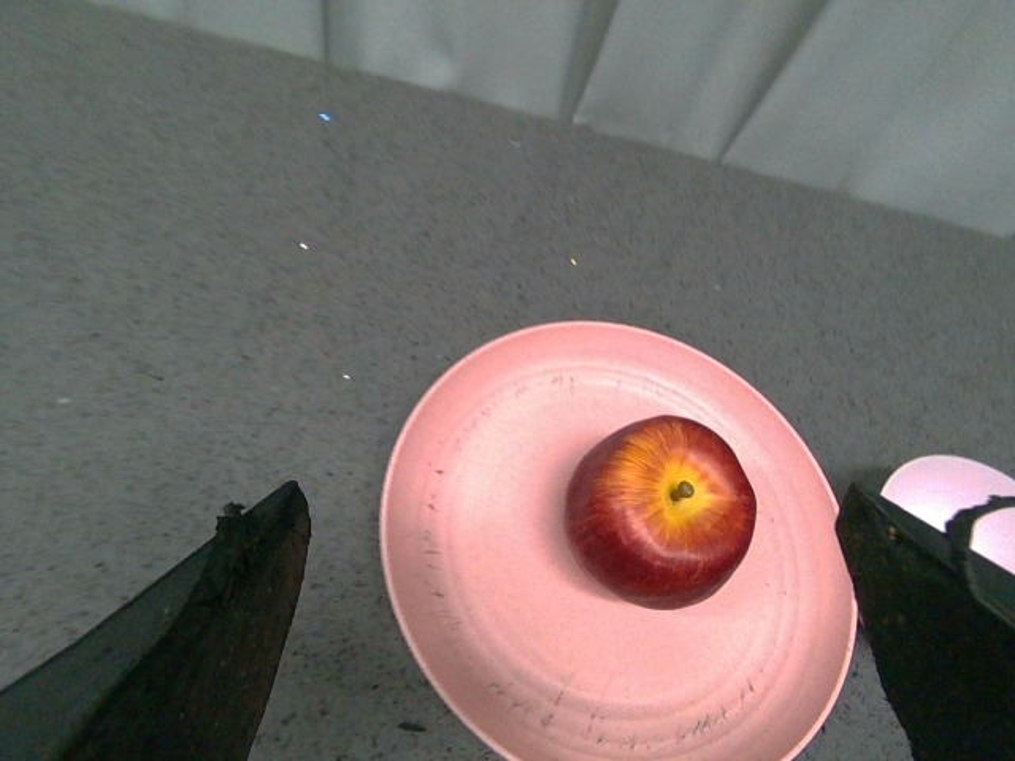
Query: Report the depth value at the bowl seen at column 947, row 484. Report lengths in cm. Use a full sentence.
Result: The z-distance from the camera to the bowl seen at column 947, row 484 is 33.4 cm.
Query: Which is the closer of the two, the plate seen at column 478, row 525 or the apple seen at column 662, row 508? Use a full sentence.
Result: Comparing how far the plate seen at column 478, row 525 and the apple seen at column 662, row 508 are from the camera, the nearer is the apple.
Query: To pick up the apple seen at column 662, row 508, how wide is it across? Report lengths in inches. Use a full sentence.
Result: The estimated width of the apple seen at column 662, row 508 is 3.0 in.
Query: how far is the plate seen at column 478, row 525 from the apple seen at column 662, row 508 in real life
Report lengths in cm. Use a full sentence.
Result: The distance from the apple seen at column 662, row 508 to the plate seen at column 478, row 525 is 9.4 cm.
